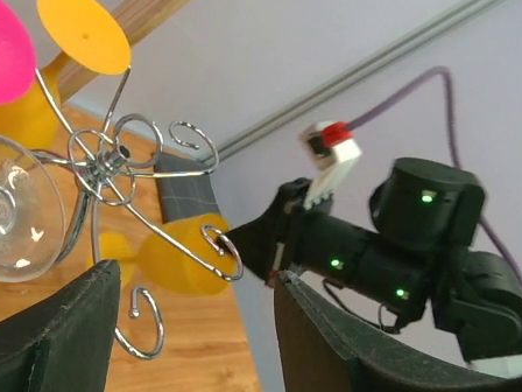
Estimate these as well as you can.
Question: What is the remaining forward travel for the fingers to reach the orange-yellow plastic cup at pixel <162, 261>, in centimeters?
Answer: 19.5 centimeters

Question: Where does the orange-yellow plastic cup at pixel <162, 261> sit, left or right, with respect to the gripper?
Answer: left

